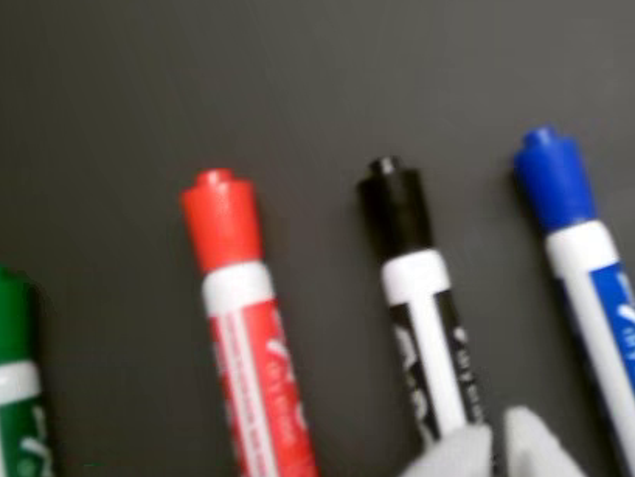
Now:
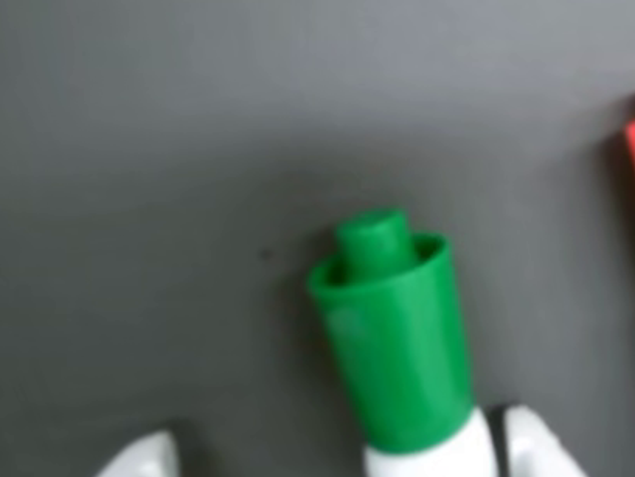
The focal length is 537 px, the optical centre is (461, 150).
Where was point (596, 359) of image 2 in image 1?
[311, 269]
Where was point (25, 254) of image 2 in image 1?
[18, 236]
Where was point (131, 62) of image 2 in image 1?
[89, 134]
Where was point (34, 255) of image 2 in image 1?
[23, 236]
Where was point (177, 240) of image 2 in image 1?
[97, 221]
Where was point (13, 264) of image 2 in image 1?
[10, 243]
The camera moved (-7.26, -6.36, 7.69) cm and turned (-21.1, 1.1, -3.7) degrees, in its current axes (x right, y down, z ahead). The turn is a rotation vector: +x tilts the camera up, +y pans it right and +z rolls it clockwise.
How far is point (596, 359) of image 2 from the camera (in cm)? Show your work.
In image 1: (311, 269)
Lens distortion: small
Corrected for the turn = (311, 269) rotated by (21.1, -1.1, 3.7) degrees = (300, 59)
Shift in y = 59 - 359 = -300 px
Pixels from centre = 59 - 150 = -91 px
Depth = (focal length * move down - pixels from centre * move ahead) / shift = (537 * (-6.36) - (-91) * 7.69) / (-300) = (-3415.32 - (-699.79)) / (-300) = -2715.53 / (-300) = 9.1 cm
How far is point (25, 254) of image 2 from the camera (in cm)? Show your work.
In image 1: (18, 236)
Lens distortion: small
Corrected for the turn = (18, 236) rotated by (21.1, -1.1, 3.7) degrees = (-7, 5)
Shift in y = 5 - 254 = -249 px
Pixels from centre = 5 - 150 = -145 px
Depth = (focal length * move down - pixels from centre * move ahead) / shift = (537 * (-6.36) - (-145) * 7.69) / (-249) = (-3415.32 - (-1115.05)) / (-249) = -2300.27 / (-249) = 9.2 cm
